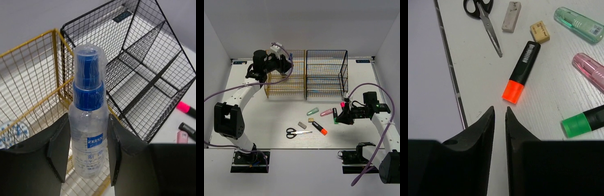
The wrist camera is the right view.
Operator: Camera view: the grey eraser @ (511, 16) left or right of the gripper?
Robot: Easy: right.
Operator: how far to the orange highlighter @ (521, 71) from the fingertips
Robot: Something like 14.2 cm.
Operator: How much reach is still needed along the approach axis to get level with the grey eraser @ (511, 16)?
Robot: The grey eraser @ (511, 16): 21.6 cm.
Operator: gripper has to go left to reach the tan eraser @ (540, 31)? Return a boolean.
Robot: False
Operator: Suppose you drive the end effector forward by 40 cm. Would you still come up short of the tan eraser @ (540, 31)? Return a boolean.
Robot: False
